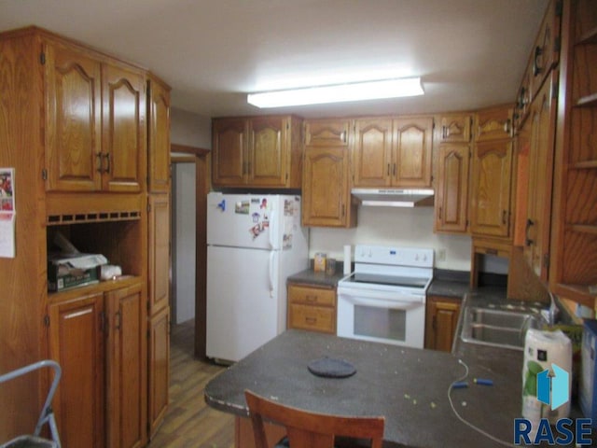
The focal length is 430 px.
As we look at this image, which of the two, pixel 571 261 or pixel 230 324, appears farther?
pixel 230 324

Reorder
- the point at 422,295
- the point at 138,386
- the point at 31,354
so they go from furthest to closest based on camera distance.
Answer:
1. the point at 422,295
2. the point at 138,386
3. the point at 31,354

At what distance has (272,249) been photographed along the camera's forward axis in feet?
12.3

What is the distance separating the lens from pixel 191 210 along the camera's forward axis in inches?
206

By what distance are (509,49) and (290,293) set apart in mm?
2556

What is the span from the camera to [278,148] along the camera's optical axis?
3.84m

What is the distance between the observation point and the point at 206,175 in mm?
4098

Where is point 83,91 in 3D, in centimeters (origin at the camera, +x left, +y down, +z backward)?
(106, -65, -213)

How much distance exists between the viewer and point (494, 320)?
9.36 feet

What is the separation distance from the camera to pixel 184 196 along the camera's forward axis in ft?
17.2

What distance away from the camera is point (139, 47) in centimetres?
215

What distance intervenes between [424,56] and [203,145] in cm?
233

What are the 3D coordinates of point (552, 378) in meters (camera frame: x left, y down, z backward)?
(-0.77, 0.47, -1.31)

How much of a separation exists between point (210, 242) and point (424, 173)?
200cm

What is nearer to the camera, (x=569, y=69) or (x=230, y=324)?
(x=569, y=69)

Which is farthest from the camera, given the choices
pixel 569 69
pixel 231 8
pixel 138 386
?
pixel 138 386

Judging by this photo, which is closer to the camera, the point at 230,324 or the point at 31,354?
the point at 31,354

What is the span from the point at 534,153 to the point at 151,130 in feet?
6.79

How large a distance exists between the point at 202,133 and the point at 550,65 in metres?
3.04

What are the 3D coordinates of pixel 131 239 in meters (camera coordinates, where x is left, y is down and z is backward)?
(1.02, 0.09, -2.62)

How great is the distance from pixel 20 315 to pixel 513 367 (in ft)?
7.31

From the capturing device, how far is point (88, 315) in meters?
2.22

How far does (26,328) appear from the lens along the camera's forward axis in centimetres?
200
